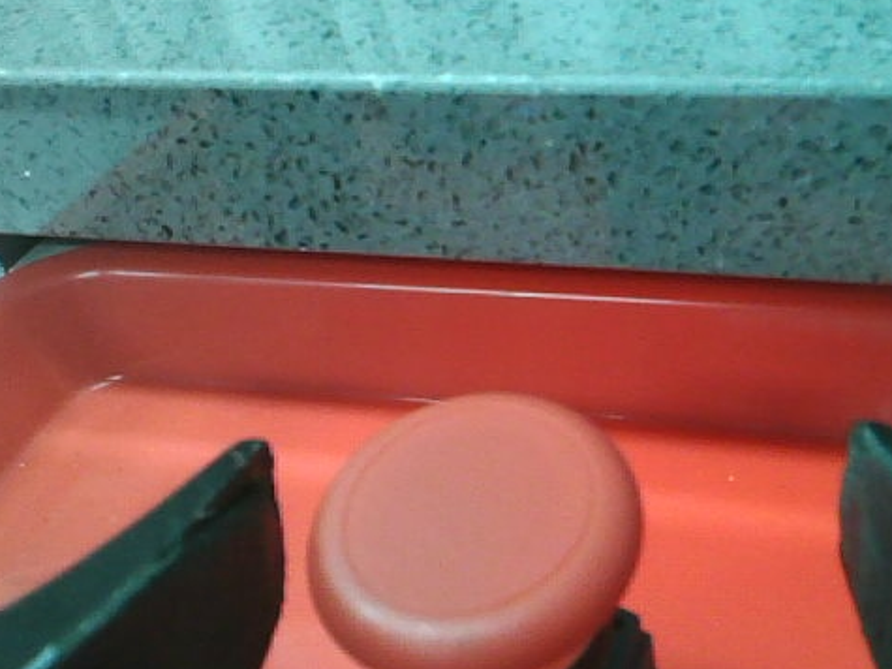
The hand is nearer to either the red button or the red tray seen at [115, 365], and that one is the red button.
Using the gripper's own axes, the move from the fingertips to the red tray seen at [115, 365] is 11.8 cm left, 4.3 cm down and 11.8 cm forward.
